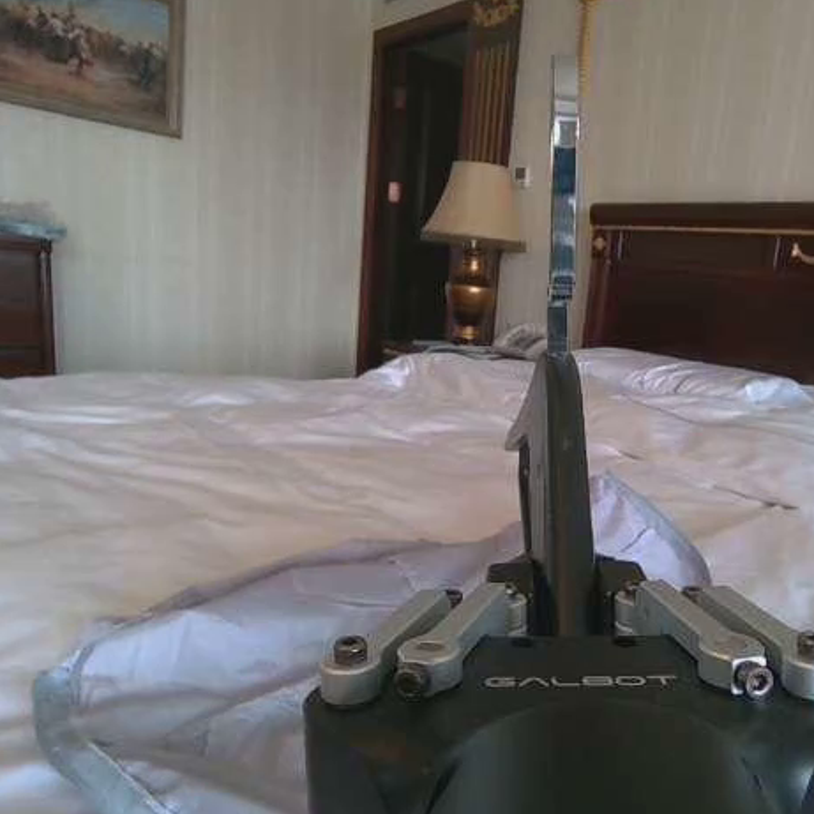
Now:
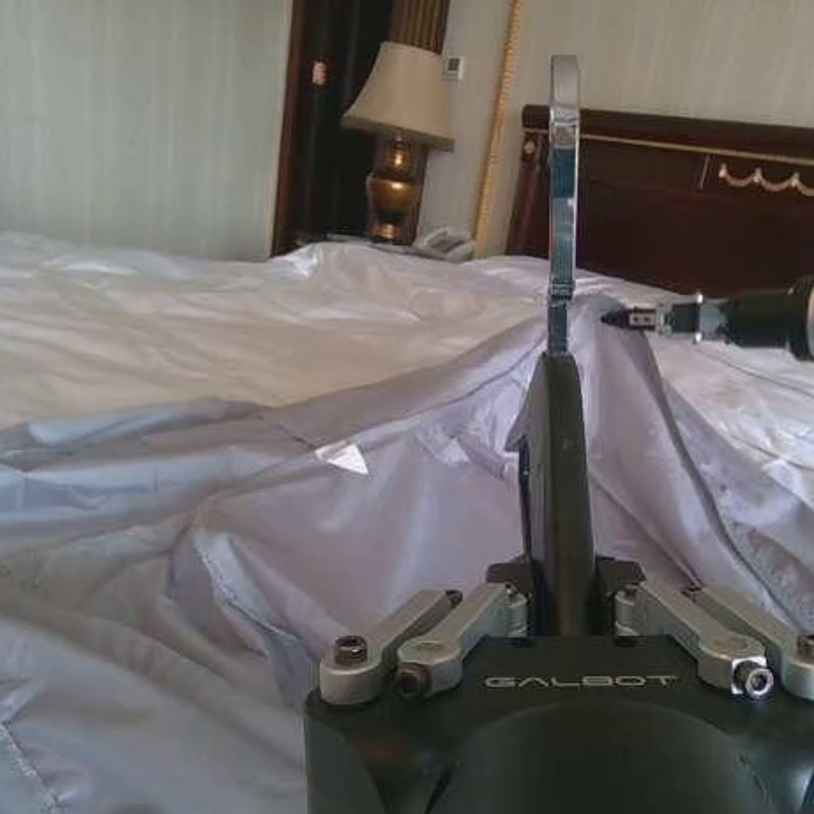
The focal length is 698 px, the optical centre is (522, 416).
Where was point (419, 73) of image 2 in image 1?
[488, 185]
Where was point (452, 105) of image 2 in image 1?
[522, 210]
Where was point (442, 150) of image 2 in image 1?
[514, 253]
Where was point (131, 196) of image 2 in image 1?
[231, 320]
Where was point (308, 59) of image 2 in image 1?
[383, 181]
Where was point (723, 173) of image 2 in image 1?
[795, 253]
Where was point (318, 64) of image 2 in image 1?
[393, 184]
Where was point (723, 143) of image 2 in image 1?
[791, 223]
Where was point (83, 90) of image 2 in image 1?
[190, 231]
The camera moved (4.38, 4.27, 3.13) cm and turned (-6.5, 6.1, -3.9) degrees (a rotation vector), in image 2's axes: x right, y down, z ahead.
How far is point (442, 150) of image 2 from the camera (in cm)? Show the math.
In image 1: (514, 253)
Lens distortion: small
Without the rotation = (514, 253) rotated by (6.5, -6.1, 3.9) degrees = (452, 163)
Parallax in y = 163 − 150 = 13 px
Pixels from centre = 163 − 416 = -253 px
Depth = (focal length × move down − pixels from centre × move ahead) / parallax = (698 × 4.27 − (-253) × 3.13) / 13 = (2980.46 − (-791.89)) / 13 = 3772.35 / 13 = 290.2 cm
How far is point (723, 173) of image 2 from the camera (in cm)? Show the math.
In image 1: (795, 253)
Lens distortion: small
Without the rotation = (795, 253) rotated by (6.5, -6.1, 3.9) degrees = (732, 191)
Parallax in y = 191 − 173 = 18 px
Pixels from centre = 191 − 416 = -225 px
Depth = (focal length × move down − pixels from centre × move ahead) / parallax = (698 × 4.27 − (-225) × 3.13) / 18 = (2980.46 − (-704.25)) / 18 = 3684.71 / 18 = 204.7 cm
